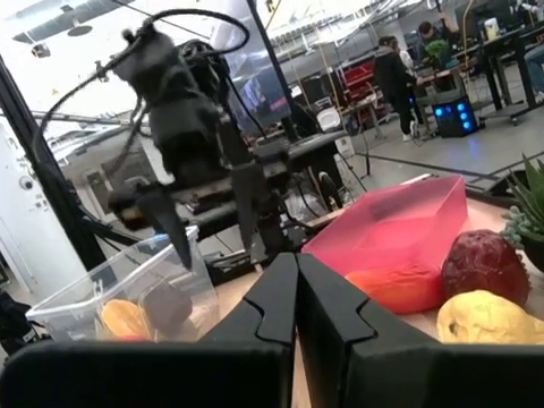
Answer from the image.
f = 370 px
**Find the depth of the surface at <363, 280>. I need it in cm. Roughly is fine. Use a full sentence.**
The depth of the surface at <363, 280> is 45 centimeters.

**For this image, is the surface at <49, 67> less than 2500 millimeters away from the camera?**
nope

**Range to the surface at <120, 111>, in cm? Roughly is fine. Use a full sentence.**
The surface at <120, 111> lies at roughly 400 centimeters from the camera.

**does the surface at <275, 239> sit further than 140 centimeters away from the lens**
nope

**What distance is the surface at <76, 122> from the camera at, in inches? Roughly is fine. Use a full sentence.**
The surface at <76, 122> lies at roughly 156 inches from the camera.

